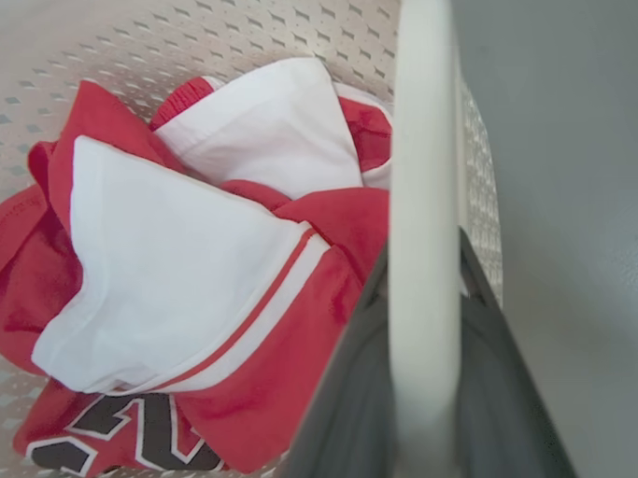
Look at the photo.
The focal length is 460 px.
farthest of the surface at 623,7 and the surface at 79,215 = The surface at 79,215
nearer to lens (the surface at 547,60 / the surface at 82,337) = The surface at 547,60
the surface at 9,235 depth value = 24.7 cm
depth of the surface at 500,42 = 20.2 cm
the surface at 165,432 distance from lens = 23.1 cm
Euclidean the surface at 82,337–the surface at 500,42 = 23.4 cm
